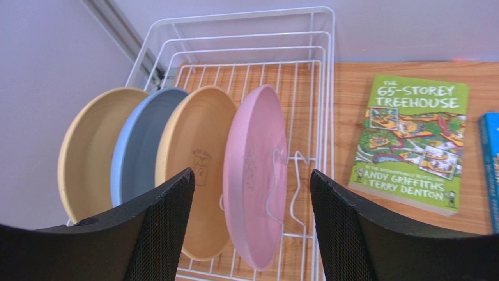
<question>Along the direction of approach, how far does the light blue plate at x=127, y=149 lie ahead of the tips?</question>
<answer>0.058 m</answer>
<question>What is the current distance between the fingertips and the cream-tan plate at x=92, y=185?</question>
<answer>0.193 m</answer>
<question>With respect to the gripper, is the light blue plate at x=127, y=149 located on the left or on the right?</question>
<answer>left</answer>
